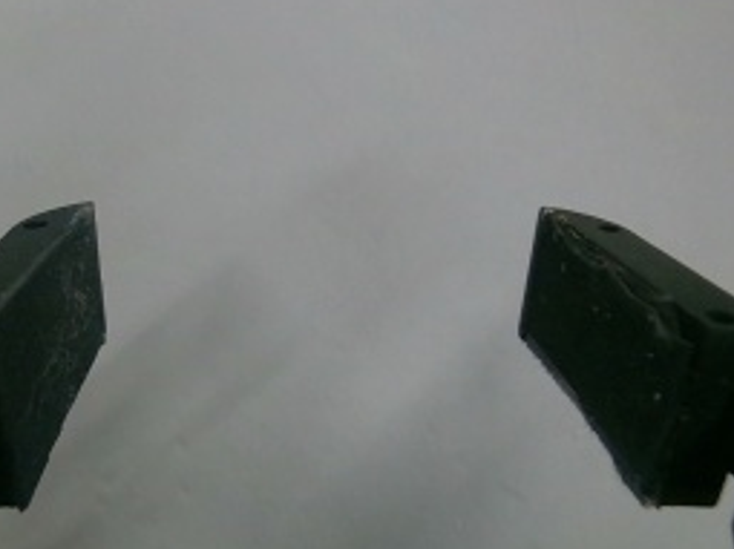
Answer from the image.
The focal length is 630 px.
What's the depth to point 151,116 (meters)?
0.152 meters
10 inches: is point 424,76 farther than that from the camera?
no
